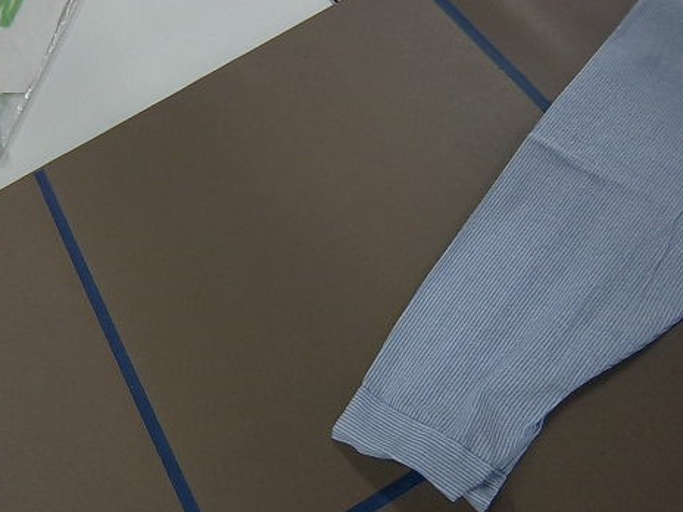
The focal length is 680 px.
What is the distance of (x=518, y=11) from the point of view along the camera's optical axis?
2.058ft

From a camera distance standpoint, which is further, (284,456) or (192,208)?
(192,208)

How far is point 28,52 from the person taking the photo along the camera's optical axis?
32.03 inches

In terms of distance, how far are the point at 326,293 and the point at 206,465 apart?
15.5cm

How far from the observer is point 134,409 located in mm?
506

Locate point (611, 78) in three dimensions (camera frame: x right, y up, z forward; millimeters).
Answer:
(222, 147, 584)

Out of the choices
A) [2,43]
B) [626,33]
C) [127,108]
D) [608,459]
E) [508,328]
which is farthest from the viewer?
[2,43]

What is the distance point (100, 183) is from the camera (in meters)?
0.60

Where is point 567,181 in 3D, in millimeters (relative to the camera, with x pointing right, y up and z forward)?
(176, 58, 549)

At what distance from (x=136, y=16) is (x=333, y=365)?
54.6cm

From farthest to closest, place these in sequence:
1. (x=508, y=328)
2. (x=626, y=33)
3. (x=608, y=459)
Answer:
1. (x=626, y=33)
2. (x=508, y=328)
3. (x=608, y=459)

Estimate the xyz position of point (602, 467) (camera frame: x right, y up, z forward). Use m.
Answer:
(0.171, -0.139, 0.462)

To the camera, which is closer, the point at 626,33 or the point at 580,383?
the point at 580,383

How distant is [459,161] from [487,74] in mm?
91

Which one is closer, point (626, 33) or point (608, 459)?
point (608, 459)

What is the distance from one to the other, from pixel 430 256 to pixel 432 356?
81mm

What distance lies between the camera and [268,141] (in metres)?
0.60

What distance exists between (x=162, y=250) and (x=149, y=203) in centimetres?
4.9

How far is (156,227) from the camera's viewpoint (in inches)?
22.49

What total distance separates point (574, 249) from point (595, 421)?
0.419ft

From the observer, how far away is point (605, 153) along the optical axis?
0.56 m

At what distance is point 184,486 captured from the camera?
47.9 centimetres

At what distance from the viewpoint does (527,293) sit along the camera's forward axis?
20.27 inches
